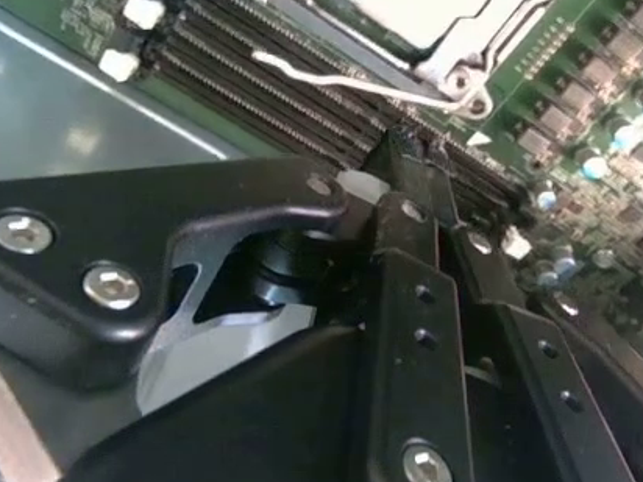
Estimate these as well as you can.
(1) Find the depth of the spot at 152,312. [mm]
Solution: Estimated at 72 mm.
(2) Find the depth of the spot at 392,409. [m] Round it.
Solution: That's 0.07 m.
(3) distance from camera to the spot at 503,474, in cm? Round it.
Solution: Depth: 7 cm.
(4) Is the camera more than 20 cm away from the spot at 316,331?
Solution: nope
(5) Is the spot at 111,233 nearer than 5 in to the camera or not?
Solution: yep
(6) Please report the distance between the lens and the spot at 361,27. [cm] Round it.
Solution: I'd estimate 19 cm.
